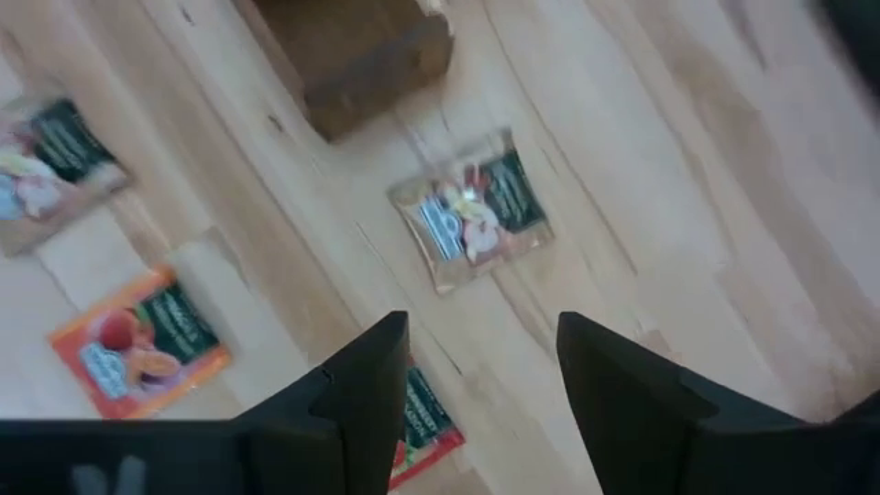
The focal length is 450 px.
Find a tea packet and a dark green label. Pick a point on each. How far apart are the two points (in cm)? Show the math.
Tea packet: at (469, 206), depth ≈ 25.2 cm
Dark green label: at (512, 200), depth ≈ 25.3 cm
Difference in the image plane ≈ 2.5 cm
Depth difference = 25.3 - 25.2 = 0.1 cm
Total distance = √(difference in the image plane² + depth difference²) = √(2.5² + 0.1²) = 2.5 cm
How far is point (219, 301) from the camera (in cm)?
24.7
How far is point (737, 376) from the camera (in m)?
0.263
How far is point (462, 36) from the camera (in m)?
0.251
